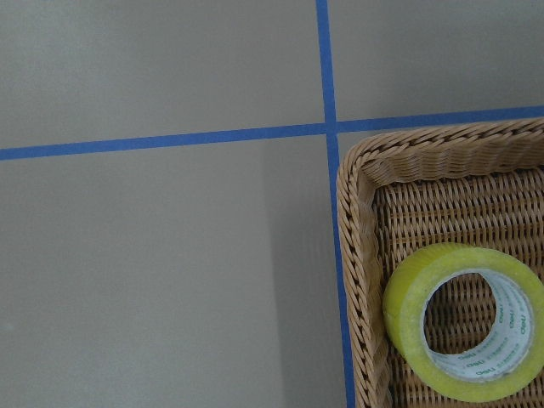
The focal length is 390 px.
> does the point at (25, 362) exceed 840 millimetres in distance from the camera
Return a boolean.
False
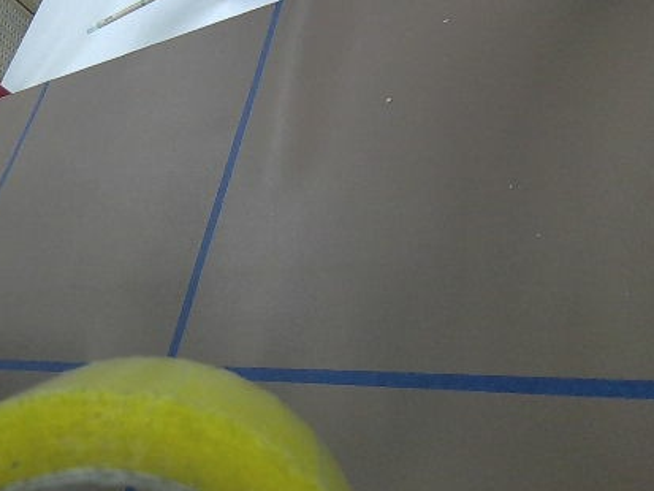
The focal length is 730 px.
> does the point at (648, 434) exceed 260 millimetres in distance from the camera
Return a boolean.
True
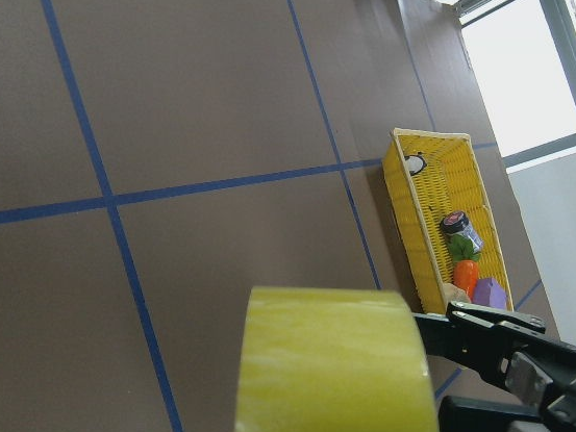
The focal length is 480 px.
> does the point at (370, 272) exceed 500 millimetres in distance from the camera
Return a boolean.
True
